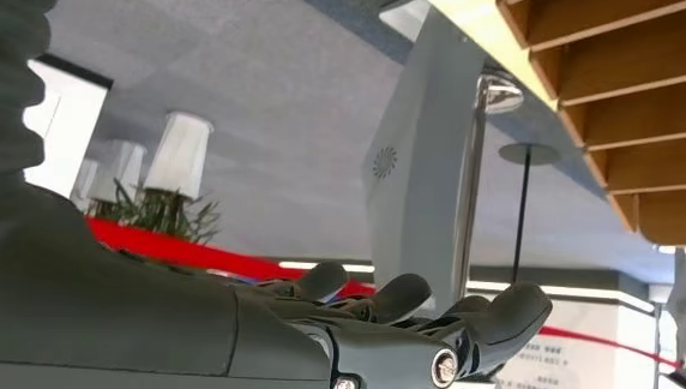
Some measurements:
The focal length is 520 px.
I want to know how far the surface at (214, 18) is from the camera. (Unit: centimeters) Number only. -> 178.5
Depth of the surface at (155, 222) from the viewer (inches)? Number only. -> 102.6
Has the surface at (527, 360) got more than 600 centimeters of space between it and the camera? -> no
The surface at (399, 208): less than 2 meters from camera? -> yes
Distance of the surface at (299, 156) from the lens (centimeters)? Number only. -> 300.0
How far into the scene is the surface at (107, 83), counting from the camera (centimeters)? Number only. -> 247.5
